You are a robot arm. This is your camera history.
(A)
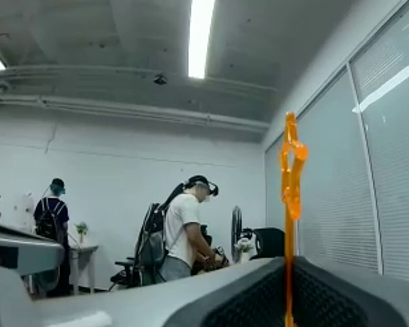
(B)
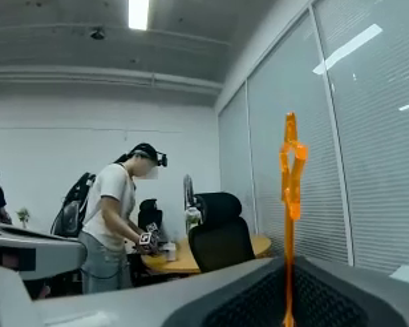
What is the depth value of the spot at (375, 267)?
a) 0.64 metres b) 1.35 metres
a
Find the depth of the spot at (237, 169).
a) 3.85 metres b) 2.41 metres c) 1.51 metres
b
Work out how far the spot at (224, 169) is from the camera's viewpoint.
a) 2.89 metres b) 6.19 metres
a
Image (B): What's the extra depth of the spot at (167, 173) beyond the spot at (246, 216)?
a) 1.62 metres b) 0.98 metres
b
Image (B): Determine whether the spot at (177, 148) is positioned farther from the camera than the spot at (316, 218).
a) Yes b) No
a
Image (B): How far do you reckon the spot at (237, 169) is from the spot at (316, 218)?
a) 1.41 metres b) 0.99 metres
a
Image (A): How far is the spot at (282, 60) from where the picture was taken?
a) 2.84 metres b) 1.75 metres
a
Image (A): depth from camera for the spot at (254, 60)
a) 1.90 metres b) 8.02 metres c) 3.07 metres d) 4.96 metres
c
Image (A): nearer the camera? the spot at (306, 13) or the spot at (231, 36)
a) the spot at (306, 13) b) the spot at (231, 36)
a
